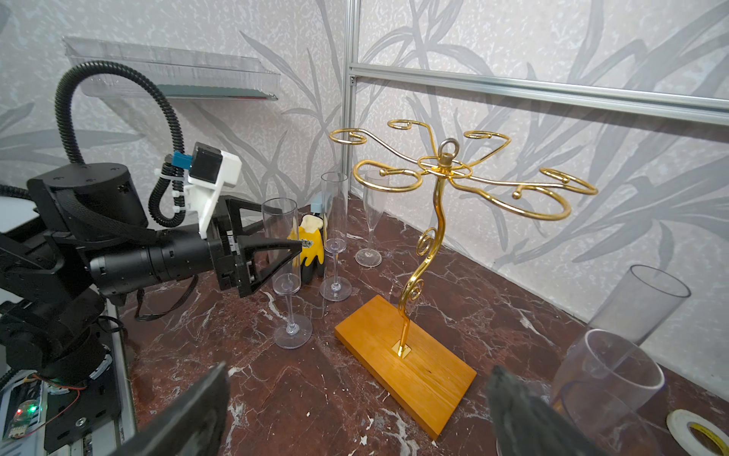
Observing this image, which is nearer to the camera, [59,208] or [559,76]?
[59,208]

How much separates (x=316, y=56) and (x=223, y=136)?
13.87 inches

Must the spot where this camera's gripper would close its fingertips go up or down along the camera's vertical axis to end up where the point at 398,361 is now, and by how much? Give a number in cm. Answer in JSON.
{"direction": "down", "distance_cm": 15.1}

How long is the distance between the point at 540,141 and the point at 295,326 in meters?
0.61

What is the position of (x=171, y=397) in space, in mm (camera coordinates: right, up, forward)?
(-269, -228, 371)

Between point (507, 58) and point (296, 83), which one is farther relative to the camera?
point (296, 83)

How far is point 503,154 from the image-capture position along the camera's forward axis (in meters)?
0.60

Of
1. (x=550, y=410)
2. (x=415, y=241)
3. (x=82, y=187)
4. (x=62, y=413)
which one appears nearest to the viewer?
(x=550, y=410)

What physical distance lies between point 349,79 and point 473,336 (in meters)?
0.78

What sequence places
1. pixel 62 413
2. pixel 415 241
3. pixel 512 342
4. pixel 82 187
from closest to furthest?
1. pixel 82 187
2. pixel 62 413
3. pixel 512 342
4. pixel 415 241

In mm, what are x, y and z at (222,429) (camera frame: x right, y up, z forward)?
(-47, -66, 90)

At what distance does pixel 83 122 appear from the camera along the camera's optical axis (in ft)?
1.66

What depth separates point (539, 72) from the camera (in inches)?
19.98

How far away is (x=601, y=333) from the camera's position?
0.24 m

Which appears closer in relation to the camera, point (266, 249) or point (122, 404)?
point (266, 249)

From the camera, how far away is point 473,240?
712 millimetres

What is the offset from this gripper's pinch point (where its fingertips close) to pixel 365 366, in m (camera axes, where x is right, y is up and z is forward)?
(0.015, -0.160, 0.327)

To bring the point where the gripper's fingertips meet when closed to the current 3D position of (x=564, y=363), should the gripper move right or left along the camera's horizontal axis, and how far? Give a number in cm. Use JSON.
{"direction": "right", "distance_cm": 21.5}

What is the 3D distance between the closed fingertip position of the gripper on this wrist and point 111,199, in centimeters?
27.5

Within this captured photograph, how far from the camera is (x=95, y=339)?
380 mm

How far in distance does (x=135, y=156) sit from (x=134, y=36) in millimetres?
224

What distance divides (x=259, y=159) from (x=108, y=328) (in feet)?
1.66

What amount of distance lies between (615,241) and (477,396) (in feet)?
1.31

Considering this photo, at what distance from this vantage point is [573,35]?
458 mm

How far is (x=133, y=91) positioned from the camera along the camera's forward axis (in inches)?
20.60

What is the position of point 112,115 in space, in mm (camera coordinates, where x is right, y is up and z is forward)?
(-505, 221, 530)

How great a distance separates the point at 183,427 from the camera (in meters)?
0.07
